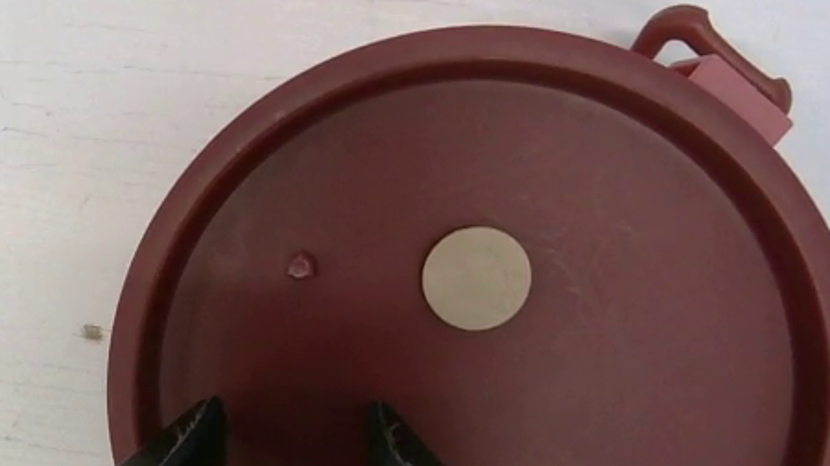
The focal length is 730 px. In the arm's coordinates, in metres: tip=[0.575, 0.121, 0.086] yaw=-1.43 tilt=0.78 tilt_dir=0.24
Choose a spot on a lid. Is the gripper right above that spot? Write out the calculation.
Lid: pixel (664, 391)
Spot straight below the gripper: (294, 414)
Offset right in the picture ≈ 0.075 m
Offset up in the picture ≈ 0.007 m
Picture right, in the arm's axes = (cos(yaw), sin(yaw)) = (cos(-1.43), sin(-1.43)) = (0.140, -0.990)
Picture up, in the arm's axes = (-sin(yaw), cos(yaw)) = (0.990, 0.140)
Move = offset right × picture right + offset up × picture up = 0.075 × (0.140, -0.990) + 0.007 × (0.990, 0.140) = (0.017, -0.073) m
Target = tip + move = (0.575, 0.121) + (0.017, -0.073) = (0.592, 0.048) m
Length of the move = √(0.017² + (-0.073)²) = 0.075 m
Lined up (within 0.02 m)? 0.075 ≥ 0.02, so no
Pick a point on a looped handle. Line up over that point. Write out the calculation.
Looped handle: pixel (685, 23)
Spot straight below the gripper: (294, 414)
Offset right in the picture ≈ 0.084 m
Offset up in the picture ≈ 0.086 m
Picture right, in the arm's axes = (cos(yaw), sin(yaw)) = (cos(-1.43), sin(-1.43)) = (0.140, -0.990)
Picture up, in the arm's axes = (-sin(yaw), cos(yaw)) = (0.990, 0.140)
Move = offset right × picture right + offset up × picture up = 0.084 × (0.140, -0.990) + 0.086 × (0.990, 0.140) = (0.097, -0.071) m
Target = tip + move = (0.575, 0.121) + (0.097, -0.071) = (0.672, 0.050) m
Length of the move = √(0.097² + (-0.071)²) = 0.120 m
Lined up already (within 0.02 m)? 0.120 ≥ 0.02, so no
